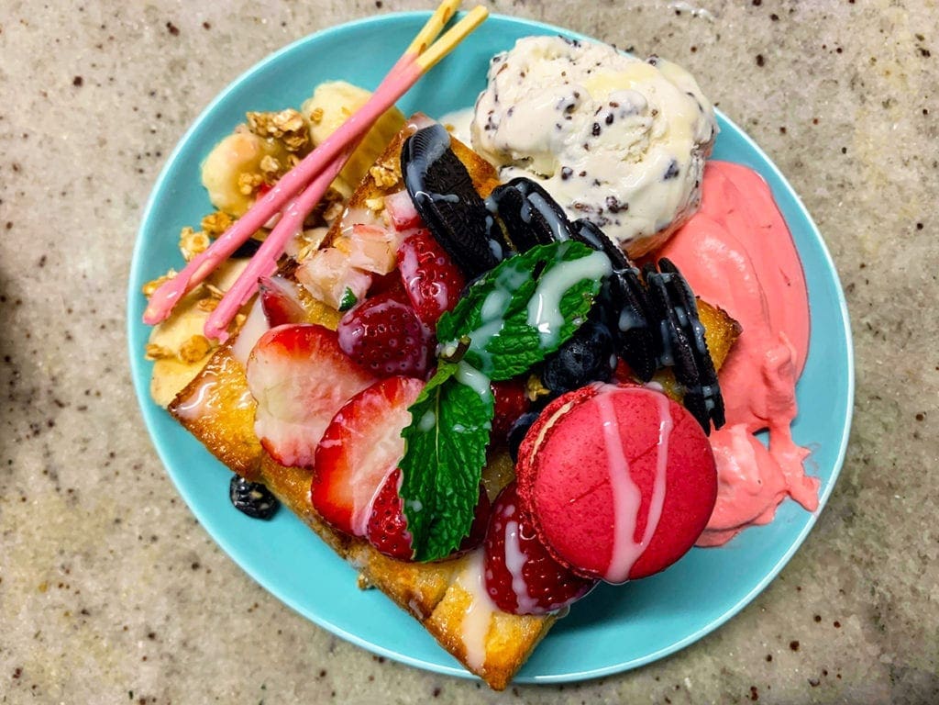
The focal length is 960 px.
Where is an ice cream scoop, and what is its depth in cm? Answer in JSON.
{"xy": [598, 134], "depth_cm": 27.6}
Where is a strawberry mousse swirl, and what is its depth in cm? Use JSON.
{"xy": [763, 351], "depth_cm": 29.5}
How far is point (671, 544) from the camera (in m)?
0.229
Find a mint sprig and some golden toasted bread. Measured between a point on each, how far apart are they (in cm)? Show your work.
Mint sprig: pixel (461, 385), depth ≈ 24.4 cm
Golden toasted bread: pixel (393, 578), depth ≈ 26.6 cm
Difference across the image ≈ 5.8 cm
Depth difference = 26.6 − 24.4 = 2.2 cm
Straight-line distance = √(difference across the image² + depth difference²) = √(5.8² + 2.2²) = 6.2 cm
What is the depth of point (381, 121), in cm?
30.7
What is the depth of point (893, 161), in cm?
34.0
